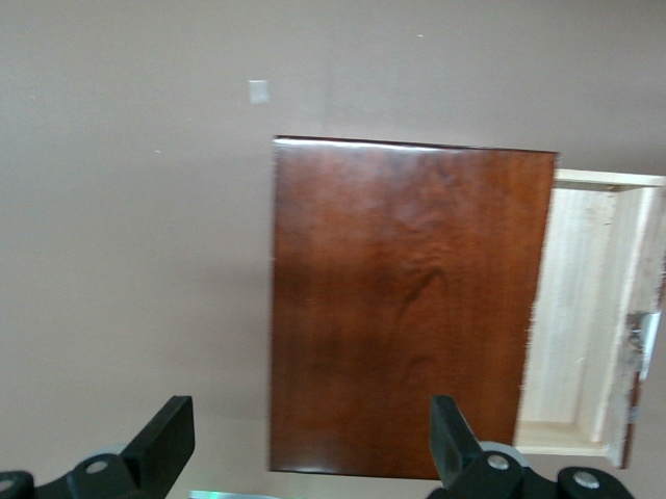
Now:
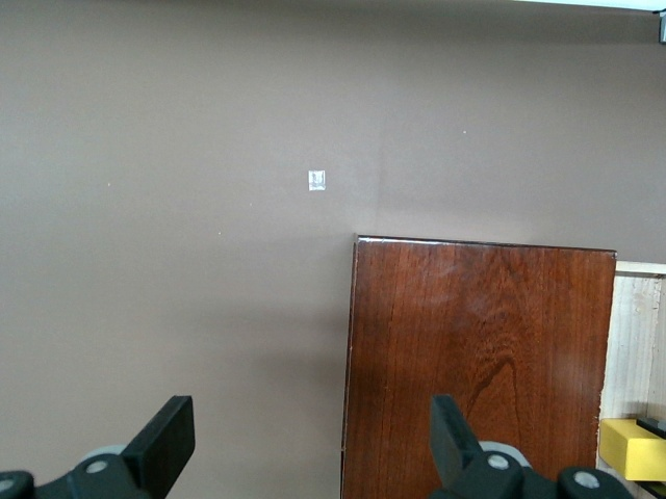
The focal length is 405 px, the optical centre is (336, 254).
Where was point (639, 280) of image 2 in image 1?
[593, 193]
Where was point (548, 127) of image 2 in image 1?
[514, 29]
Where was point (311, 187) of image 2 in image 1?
[254, 100]
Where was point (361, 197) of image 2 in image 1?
[308, 110]
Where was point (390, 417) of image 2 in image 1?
[315, 330]
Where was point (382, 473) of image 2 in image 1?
[308, 386]
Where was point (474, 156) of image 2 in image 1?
[430, 64]
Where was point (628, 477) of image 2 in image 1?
[561, 391]
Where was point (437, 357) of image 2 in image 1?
[363, 268]
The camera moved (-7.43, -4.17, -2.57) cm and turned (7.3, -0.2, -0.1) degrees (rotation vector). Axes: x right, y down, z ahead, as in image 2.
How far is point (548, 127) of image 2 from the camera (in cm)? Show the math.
In image 1: (514, 29)
Lens distortion: small
Without the rotation = (514, 29) rotated by (-7.3, 0.2, 0.1) degrees = (505, 92)
Parallax in x = 505 − 548 = -43 px
Pixels from centre = 505 − 336 = 169 px
Depth = (focal length × move right − pixels from centre × move ahead) / parallax = (405 × (-7.43) − 169 × (-2.57)) / (-43) = (-3009.15 − (-434.33)) / (-43) = -2574.82 / (-43) = 59.9 cm
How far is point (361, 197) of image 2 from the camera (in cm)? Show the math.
In image 1: (308, 110)
Lens distortion: small
Without the rotation = (308, 110) rotated by (-7.3, 0.2, 0.1) degrees = (311, 166)
Parallax in x = 311 − 361 = -50 px
Pixels from centre = 311 − 336 = -25 px
Depth = (focal length × move right − pixels from centre × move ahead) / parallax = (405 × (-7.43) − (-25) × (-2.57)) / (-50) = (-3009.15 − 64.25) / (-50) = -3073.4 / (-50) = 61.5 cm
